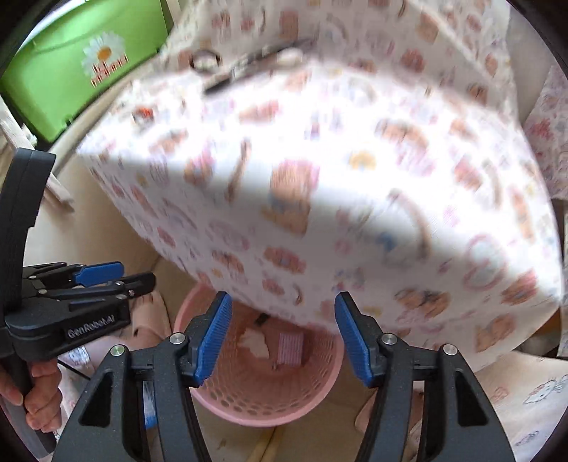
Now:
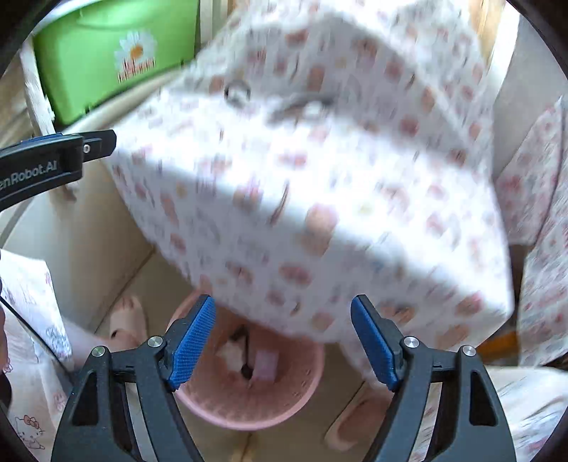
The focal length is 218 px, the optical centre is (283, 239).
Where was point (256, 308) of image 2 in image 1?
[260, 296]
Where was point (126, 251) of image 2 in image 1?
[137, 248]
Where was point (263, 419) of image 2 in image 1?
[280, 414]
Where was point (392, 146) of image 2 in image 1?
[395, 83]
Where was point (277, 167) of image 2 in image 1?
[241, 127]
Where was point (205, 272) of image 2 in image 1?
[198, 265]
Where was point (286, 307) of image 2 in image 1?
[289, 297]
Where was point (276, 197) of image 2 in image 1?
[230, 163]
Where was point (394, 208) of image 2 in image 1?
[406, 154]
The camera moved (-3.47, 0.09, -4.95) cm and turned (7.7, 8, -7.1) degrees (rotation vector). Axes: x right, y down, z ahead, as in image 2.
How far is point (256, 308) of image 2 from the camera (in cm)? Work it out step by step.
Match in image 1: (260, 296)
Lens distortion: small
Without the rotation = (260, 296) rotated by (-7.7, -8, 7.1) degrees = (217, 325)
Disparity in x = 217 - 256 = -39 px
Pixels from centre = 217 - 283 = -66 px
Depth = (focal length * move right - pixels from centre * move ahead) / disparity = (218 * (-3.47) - (-66) * (-4.95)) / (-39) = (-756.46 - 326.7) / (-39) = -1083.16 / (-39) = 27.8 cm
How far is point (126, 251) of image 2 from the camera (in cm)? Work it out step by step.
Match in image 1: (137, 248)
Lens distortion: too large to triangulate
Depth by eye ~ 47.3 cm
